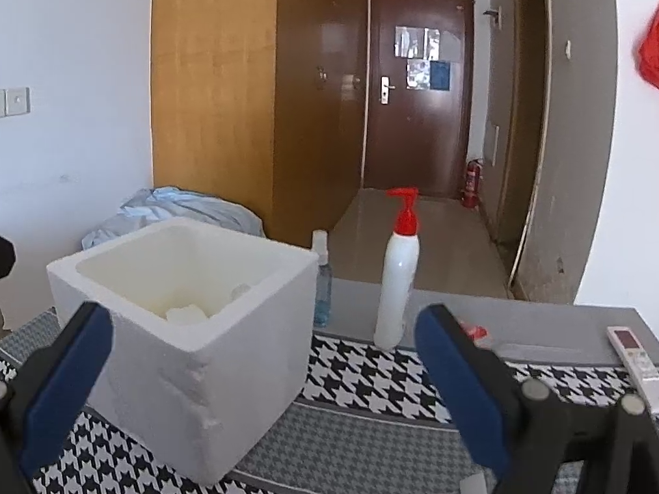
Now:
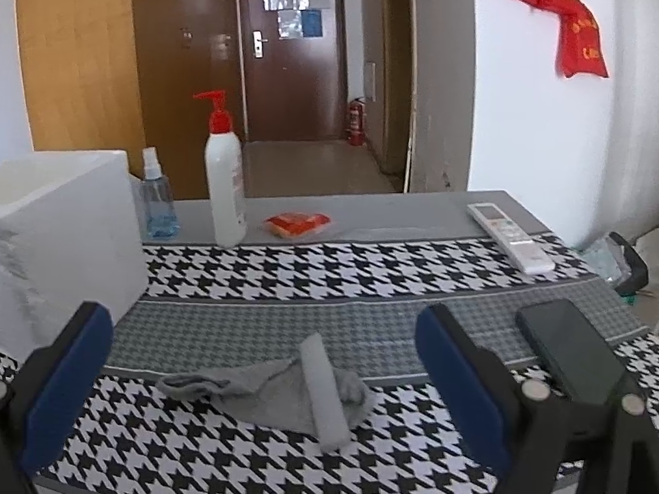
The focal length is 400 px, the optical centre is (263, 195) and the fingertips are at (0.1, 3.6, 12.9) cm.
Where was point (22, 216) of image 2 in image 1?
[214, 346]
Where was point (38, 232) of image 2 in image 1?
[225, 357]
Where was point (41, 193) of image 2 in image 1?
[235, 317]
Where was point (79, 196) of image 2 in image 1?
[270, 308]
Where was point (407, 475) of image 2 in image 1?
out of view
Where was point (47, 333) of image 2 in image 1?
[215, 450]
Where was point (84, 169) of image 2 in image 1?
[278, 282]
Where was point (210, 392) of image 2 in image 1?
out of view
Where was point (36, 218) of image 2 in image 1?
[226, 345]
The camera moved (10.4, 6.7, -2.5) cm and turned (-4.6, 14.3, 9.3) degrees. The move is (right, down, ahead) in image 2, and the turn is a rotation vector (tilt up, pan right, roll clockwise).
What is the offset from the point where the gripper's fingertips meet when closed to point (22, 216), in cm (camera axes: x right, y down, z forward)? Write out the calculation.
Match in image 1: (214, 346)
Lens distortion: too large to triangulate
Estimated depth ≈ 25.2 cm
Right of the camera ≈ -17.5 cm
Down from the camera ≈ 1.5 cm
Offset = (right, down, depth) - fingertips = (-17.5, 1.5, 25.2) - (0.1, 3.6, 12.9) = (-17.6, -2.1, 12.3) cm
If I closed now, would that point be between the fingertips? no
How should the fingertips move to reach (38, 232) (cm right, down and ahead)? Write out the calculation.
Match in image 1: (225, 357)
Lens distortion: too large to triangulate
Estimated depth ≈ 26.9 cm
Right of the camera ≈ -17.1 cm
Down from the camera ≈ 2.8 cm
Offset = (right, down, depth) - fingertips = (-17.1, 2.8, 26.9) - (0.1, 3.6, 12.9) = (-17.2, -0.8, 14.0) cm
If I closed now, would that point be between the fingertips? no
